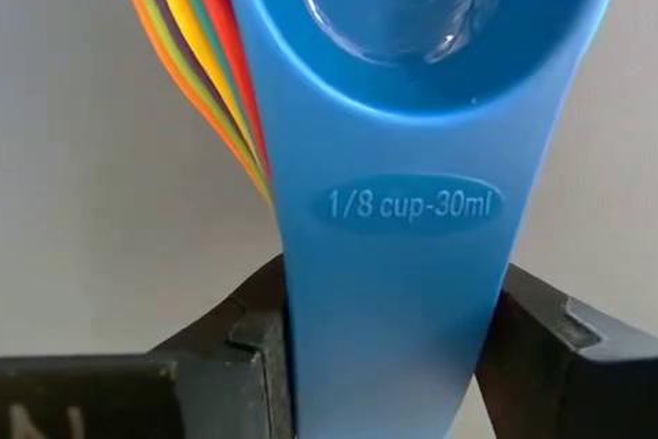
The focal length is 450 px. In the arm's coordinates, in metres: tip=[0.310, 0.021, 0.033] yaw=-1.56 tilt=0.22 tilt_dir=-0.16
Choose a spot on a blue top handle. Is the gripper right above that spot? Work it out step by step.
Blue top handle: pixel (383, 289)
Spot straight below the gripper: (395, 268)
Gap right in the picture ≈ -0.007 m
Gap up in the picture ≈ 0.008 m, after correcting for the viewing angle (in raw pixels, the point is below the landing spot)
Picture right, in the arm's axes = (cos(yaw), sin(yaw)) = (cos(-1.56), sin(-1.56)) = (0.011, -1.000)
Picture up, in the arm's axes = (-sin(yaw), cos(yaw)) = (1.000, 0.011)
Move = gap right · picture right + gap up · picture up = -0.007 · (0.011, -1.000) + 0.008 · (1.000, 0.011) = (0.008, 0.007) m
Target = tip + move = (0.310, 0.021) + (0.008, 0.007) = (0.318, 0.028) m
Distance to move = √(0.008² + 0.007²) = 0.011 m
Lined up (within 0.02 m)? 0.011 < 0.02, so yes
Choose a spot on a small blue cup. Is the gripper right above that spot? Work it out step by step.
Small blue cup: pixel (438, 0)
Spot straight below the gripper: (395, 268)
Gap right in the picture ≈ 0.002 m
Gap up in the picture ≈ 0.054 m
Picture right, in the arm's axes = (cos(yaw), sin(yaw)) = (cos(-1.56), sin(-1.56)) = (0.011, -1.000)
Picture up, in the arm's axes = (-sin(yaw), cos(yaw)) = (1.000, 0.011)
Move = gap right · picture right + gap up · picture up = 0.002 · (0.011, -1.000) + 0.054 · (1.000, 0.011) = (0.054, -0.001) m
Target = tip + move = (0.310, 0.021) + (0.054, -0.001) = (0.364, 0.020) m
Distance to move = √(0.054² + (-0.001)²) = 0.054 m
Lined up (within 0.02 m)? 0.054 ≥ 0.02, so no
